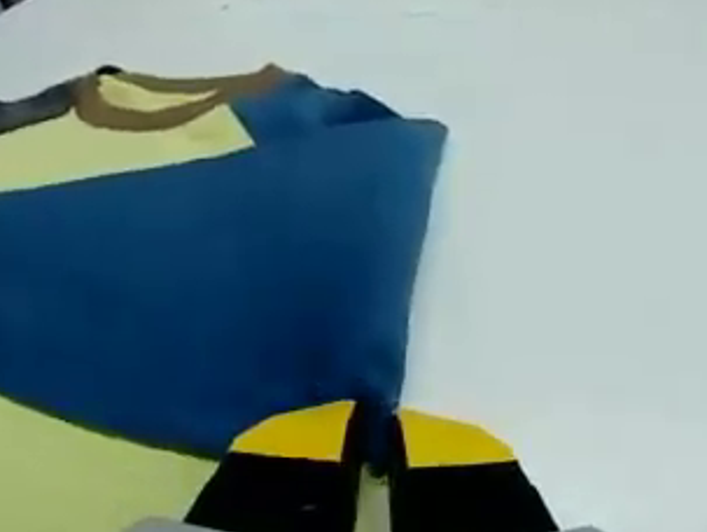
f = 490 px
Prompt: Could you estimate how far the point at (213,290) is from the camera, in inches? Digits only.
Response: 6.1

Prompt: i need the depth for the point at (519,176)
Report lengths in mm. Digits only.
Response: 193

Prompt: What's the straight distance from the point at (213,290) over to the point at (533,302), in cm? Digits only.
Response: 10.3

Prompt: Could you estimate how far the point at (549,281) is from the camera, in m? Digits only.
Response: 0.156

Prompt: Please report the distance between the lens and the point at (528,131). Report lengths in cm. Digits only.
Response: 21.5

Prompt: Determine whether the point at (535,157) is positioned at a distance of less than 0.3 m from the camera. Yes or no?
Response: Yes.

